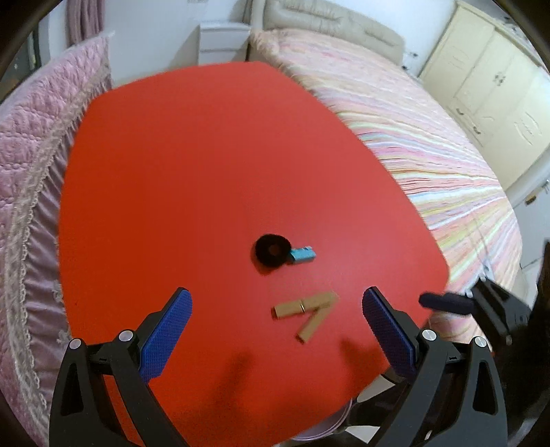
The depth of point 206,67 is 42 centimetres.
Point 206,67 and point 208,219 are 48 centimetres apart.
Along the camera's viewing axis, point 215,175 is 25 centimetres out.
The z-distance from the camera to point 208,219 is 22 centimetres.
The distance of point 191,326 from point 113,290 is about 9 centimetres.
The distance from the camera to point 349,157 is 33 centimetres.
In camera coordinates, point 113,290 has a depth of 16 centimetres.
